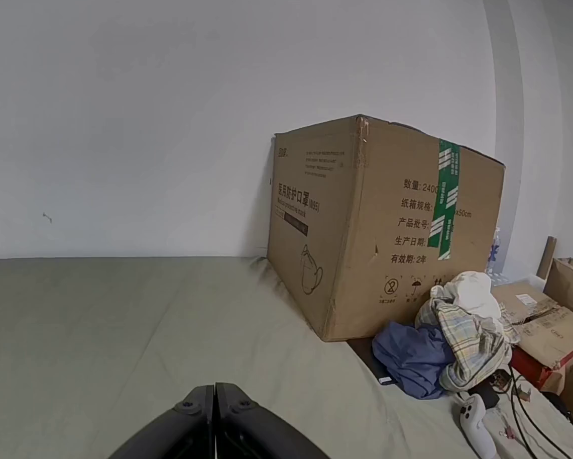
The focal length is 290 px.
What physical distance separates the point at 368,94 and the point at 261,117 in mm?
501

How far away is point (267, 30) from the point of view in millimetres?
980

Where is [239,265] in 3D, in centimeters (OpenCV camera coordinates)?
(-17.4, 13.4, 104.3)

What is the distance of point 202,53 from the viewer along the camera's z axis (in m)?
0.932

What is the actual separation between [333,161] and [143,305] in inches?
23.33

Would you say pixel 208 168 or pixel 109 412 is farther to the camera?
pixel 208 168

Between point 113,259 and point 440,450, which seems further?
point 113,259

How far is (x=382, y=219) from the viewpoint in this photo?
23.29 inches

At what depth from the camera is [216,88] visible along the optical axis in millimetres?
983

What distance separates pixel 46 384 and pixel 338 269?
0.624 metres

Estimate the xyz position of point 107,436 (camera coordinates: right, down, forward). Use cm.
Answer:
(-24.3, 29.6, 27.6)

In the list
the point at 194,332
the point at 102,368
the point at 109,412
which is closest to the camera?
the point at 109,412

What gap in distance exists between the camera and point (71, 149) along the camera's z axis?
85.0 cm

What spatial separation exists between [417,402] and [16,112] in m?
1.565

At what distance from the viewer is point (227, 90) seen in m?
0.997

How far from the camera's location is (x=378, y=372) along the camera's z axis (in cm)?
53.6

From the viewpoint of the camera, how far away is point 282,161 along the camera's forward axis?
1.001m

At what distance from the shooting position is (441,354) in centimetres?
49.9

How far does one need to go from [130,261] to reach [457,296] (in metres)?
1.043

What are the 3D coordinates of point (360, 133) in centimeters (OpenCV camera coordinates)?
(15.0, -18.6, 53.9)

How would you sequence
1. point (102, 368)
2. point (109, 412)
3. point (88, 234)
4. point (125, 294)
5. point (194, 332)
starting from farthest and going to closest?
point (88, 234) → point (125, 294) → point (194, 332) → point (102, 368) → point (109, 412)

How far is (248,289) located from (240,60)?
0.846 metres
